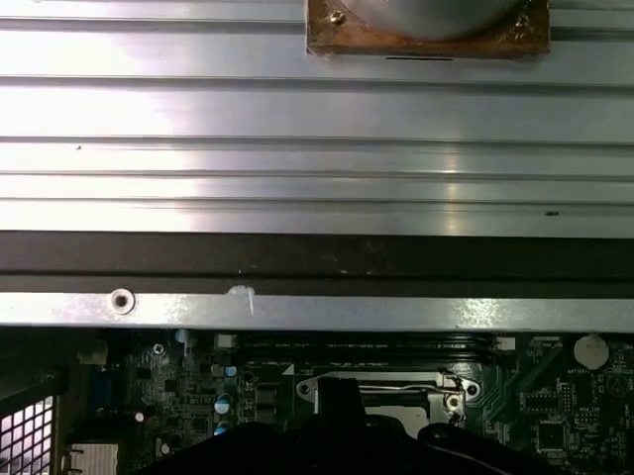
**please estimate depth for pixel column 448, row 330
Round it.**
It's about 3 in away.

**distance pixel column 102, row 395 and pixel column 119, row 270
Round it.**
Around 7 in, point to point.

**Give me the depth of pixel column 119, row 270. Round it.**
3 in, roughly.

